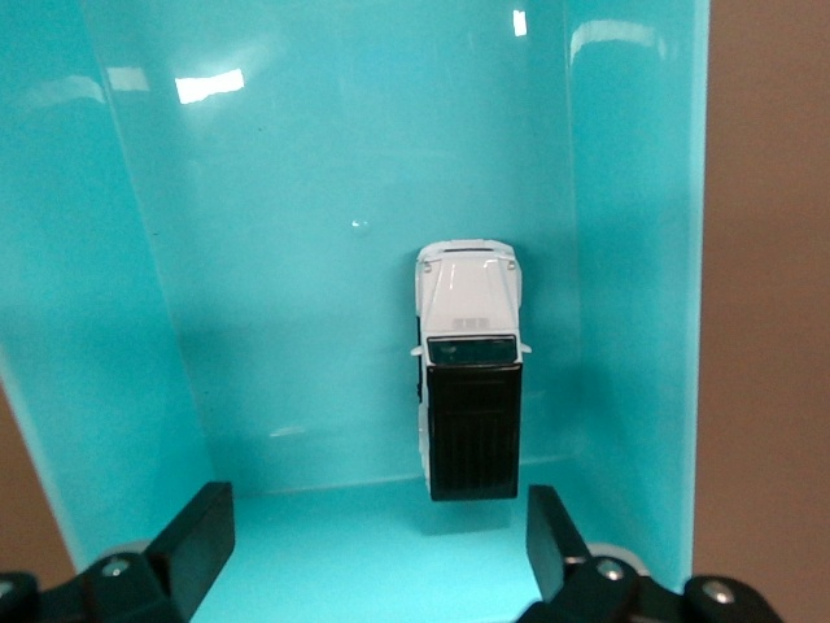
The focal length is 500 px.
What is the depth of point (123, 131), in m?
0.240
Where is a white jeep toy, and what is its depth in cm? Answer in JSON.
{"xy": [468, 351], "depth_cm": 23.0}
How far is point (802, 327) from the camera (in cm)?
27.5
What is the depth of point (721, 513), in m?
0.309
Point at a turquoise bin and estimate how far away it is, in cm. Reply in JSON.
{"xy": [231, 174], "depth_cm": 24.7}
